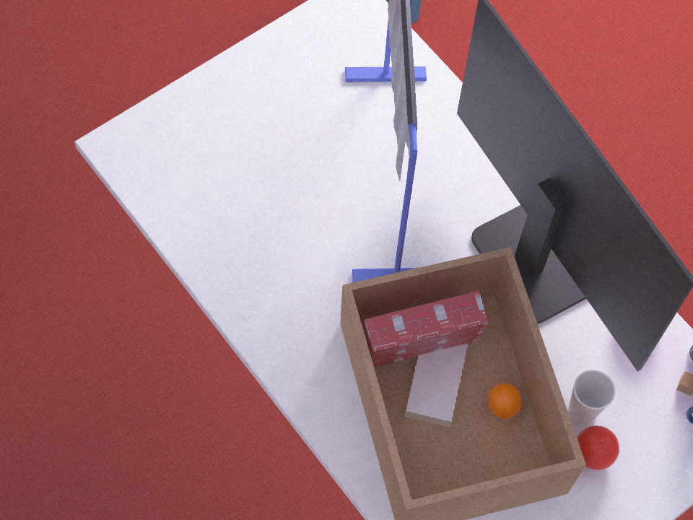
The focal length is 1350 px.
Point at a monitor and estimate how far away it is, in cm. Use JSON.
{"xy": [564, 200], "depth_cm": 224.6}
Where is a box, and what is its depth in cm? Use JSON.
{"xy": [425, 328], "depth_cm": 224.1}
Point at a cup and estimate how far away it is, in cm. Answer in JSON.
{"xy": [590, 396], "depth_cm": 237.3}
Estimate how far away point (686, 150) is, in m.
3.50
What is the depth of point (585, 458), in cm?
229.3
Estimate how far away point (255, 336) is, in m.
2.43
